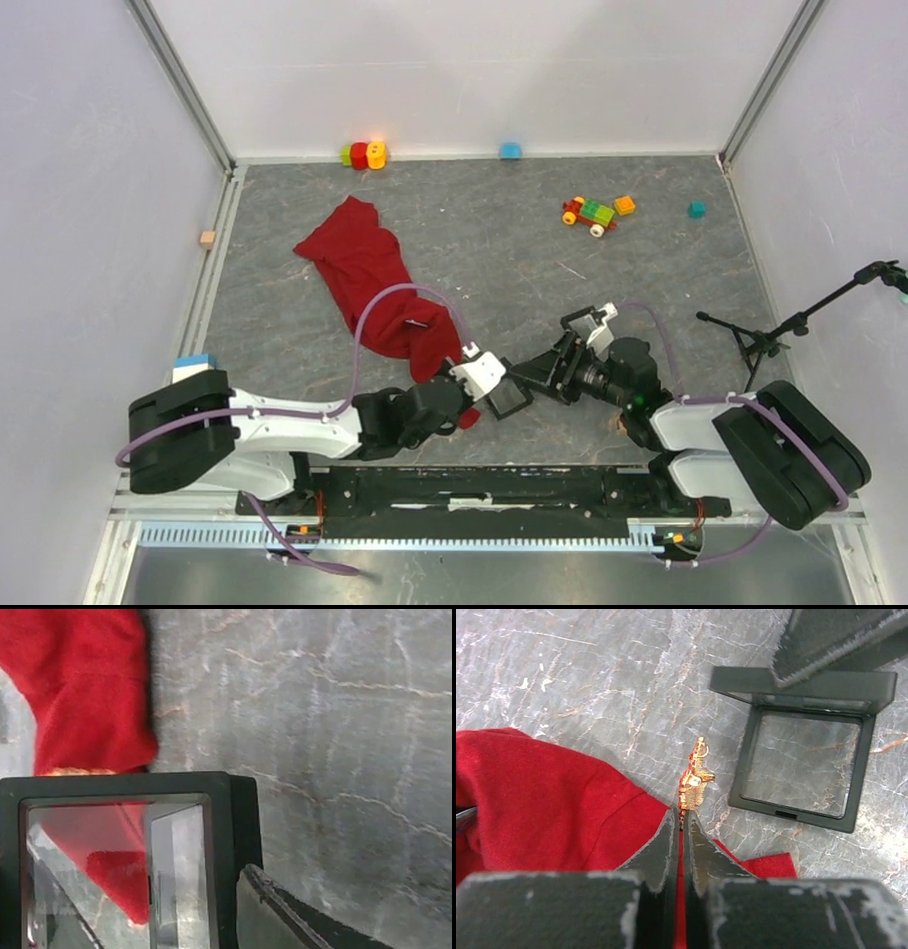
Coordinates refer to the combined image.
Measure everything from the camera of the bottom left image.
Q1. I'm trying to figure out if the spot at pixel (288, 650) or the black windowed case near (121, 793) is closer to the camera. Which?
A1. the black windowed case near (121, 793)

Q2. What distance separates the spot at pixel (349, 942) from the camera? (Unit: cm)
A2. That's 9.4 centimeters.

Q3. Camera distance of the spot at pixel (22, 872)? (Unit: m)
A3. Around 0.133 meters.

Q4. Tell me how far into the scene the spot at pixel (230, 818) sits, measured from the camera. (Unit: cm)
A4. Depth: 14.5 centimeters.

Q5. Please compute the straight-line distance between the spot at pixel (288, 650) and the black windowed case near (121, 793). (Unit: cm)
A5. About 6.9 centimeters, straight-line.

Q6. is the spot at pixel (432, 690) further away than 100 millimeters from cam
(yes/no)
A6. Yes

